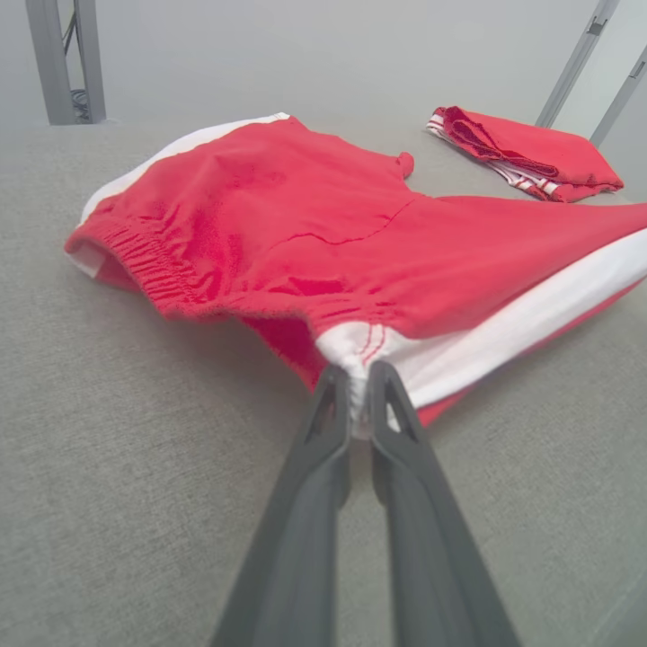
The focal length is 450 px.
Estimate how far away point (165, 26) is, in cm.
56.5
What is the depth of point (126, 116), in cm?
61.5
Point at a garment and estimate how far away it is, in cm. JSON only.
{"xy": [261, 208], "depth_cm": 24.3}
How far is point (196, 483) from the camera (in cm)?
17.4
